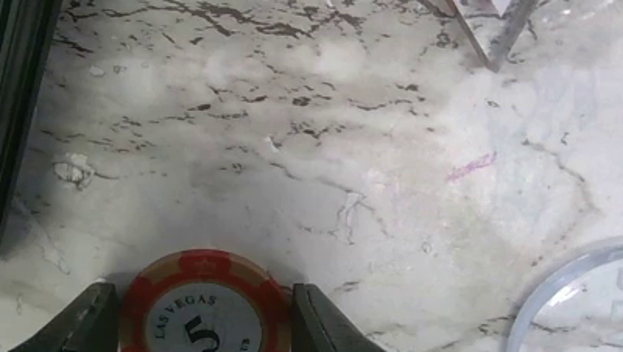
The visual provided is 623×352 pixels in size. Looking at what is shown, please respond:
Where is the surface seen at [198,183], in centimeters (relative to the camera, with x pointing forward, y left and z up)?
(14.1, 2.4, -0.2)

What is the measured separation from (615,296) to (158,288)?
0.101 meters

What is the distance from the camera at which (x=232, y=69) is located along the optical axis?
0.134 metres

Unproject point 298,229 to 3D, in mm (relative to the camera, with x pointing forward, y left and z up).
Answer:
(146, 3, -12)

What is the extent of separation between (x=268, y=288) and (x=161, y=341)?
0.027 meters

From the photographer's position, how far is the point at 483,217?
0.486 ft

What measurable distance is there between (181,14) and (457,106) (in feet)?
0.189

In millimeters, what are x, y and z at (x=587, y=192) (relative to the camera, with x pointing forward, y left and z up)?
(148, -57, -4)

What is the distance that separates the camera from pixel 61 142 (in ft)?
0.446

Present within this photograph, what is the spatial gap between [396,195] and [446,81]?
0.083ft

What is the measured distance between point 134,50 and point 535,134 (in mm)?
82

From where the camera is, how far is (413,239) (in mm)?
149

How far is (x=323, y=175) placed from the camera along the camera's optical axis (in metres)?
0.142

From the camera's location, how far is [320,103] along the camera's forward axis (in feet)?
0.452

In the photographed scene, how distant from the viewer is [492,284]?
15.3 cm

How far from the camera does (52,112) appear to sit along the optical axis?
0.439 ft

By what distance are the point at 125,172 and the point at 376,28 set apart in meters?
0.058

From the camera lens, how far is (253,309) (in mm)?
147

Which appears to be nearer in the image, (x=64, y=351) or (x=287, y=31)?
(x=64, y=351)

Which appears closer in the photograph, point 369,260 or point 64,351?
point 64,351
